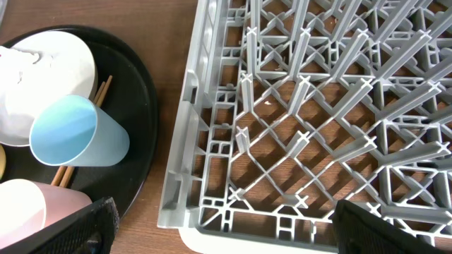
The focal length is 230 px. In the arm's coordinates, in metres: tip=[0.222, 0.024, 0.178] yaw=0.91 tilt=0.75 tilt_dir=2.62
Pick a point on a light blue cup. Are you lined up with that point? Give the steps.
Light blue cup: pixel (79, 137)
Going straight down, the gripper lands at: (243, 204)
Offset right in the image ≈ -0.201 m
Offset up in the image ≈ 0.077 m
Image right, in the arm's axes = (cos(yaw), sin(yaw)) = (cos(0.91), sin(0.91)) = (0.614, 0.790)
Image up, in the arm's axes = (-sin(yaw), cos(yaw)) = (-0.790, 0.614)
Move = offset right × image right + offset up × image up = -0.201 × (0.614, 0.790) + 0.077 × (-0.790, 0.614) = (-0.184, -0.112) m
New position = tip + move = (0.222, 0.024) + (-0.184, -0.112) = (0.038, -0.088) m
Length of the move = √((-0.184)² + (-0.112)²) = 0.215 m
Lined up (within 0.02 m)? 0.215 ≥ 0.02, so no
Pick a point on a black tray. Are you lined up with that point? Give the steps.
Black tray: pixel (115, 180)
Going straight down, the gripper lands at: (243, 204)
Offset right in the image ≈ -0.168 m
Offset up in the image ≈ 0.027 m
Image right, in the arm's axes = (cos(yaw), sin(yaw)) = (cos(0.91), sin(0.91)) = (0.614, 0.790)
Image up, in the arm's axes = (-sin(yaw), cos(yaw)) = (-0.790, 0.614)
Move = offset right × image right + offset up × image up = -0.168 × (0.614, 0.790) + 0.027 × (-0.790, 0.614) = (-0.124, -0.116) m
New position = tip + move = (0.222, 0.024) + (-0.124, -0.116) = (0.098, -0.092) m
Length of the move = √((-0.124)² + (-0.116)²) = 0.170 m
Lined up (within 0.02 m)? 0.170 ≥ 0.02, so no
